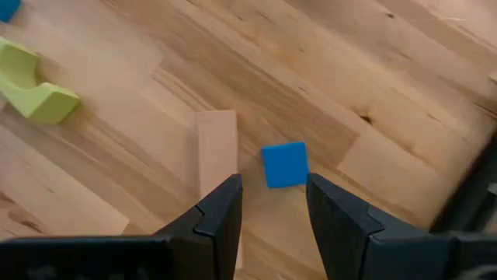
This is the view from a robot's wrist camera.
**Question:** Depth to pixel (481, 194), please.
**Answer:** 19.0 centimeters

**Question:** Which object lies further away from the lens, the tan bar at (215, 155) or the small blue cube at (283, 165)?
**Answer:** the tan bar

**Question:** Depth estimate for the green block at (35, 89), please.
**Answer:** 18.2 centimeters

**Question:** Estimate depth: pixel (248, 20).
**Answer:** 22.0 centimeters

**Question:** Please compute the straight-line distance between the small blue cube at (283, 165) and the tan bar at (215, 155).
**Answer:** 6.2 centimeters

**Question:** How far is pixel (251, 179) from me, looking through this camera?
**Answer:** 21.7 centimeters

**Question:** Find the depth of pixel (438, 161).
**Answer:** 21.0 centimeters

